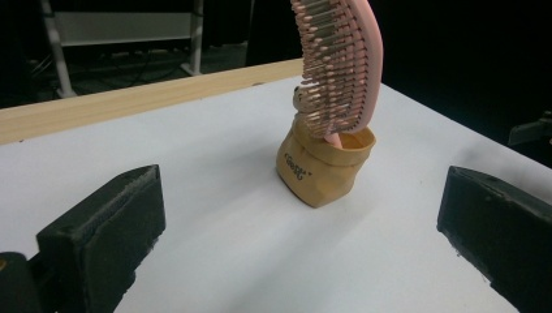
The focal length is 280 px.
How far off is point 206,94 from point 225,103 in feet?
0.210

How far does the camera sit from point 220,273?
213 mm

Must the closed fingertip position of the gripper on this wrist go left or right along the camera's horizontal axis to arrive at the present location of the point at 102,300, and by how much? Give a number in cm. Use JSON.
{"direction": "left", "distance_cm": 4.6}

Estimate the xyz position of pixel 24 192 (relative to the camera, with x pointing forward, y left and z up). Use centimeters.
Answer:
(22.6, 20.3, -2.9)

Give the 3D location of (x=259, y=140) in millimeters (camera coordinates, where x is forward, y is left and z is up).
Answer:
(351, 20, 21)

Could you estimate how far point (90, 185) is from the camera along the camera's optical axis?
245 mm

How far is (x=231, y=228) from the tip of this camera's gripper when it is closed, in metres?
0.150

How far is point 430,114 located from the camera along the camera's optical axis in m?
0.538

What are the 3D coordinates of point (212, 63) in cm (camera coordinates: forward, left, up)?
(208.2, 46.6, 68.9)

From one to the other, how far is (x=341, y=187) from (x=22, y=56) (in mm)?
1445

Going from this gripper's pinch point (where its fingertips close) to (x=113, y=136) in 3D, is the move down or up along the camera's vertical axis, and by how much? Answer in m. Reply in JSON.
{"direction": "up", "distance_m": 0.029}

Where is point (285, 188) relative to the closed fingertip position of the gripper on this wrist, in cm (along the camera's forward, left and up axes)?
(18.4, -0.1, -2.6)

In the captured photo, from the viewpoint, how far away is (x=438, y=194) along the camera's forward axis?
350 millimetres

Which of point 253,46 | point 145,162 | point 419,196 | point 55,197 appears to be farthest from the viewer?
point 253,46

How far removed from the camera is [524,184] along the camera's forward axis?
41.5cm

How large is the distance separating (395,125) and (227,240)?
35.2cm

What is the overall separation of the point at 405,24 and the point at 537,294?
47.90 inches

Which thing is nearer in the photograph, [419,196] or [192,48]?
[419,196]

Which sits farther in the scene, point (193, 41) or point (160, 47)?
point (160, 47)

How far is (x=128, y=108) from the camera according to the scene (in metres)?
0.364

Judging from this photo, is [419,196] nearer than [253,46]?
Yes

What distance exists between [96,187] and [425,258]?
0.308 meters

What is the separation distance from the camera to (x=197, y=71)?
184.4 cm

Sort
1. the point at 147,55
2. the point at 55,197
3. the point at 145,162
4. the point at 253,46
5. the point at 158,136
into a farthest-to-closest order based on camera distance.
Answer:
the point at 147,55, the point at 253,46, the point at 158,136, the point at 145,162, the point at 55,197

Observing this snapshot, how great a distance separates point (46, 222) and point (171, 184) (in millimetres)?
96

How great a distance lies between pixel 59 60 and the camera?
4.190ft

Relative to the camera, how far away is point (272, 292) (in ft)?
0.692
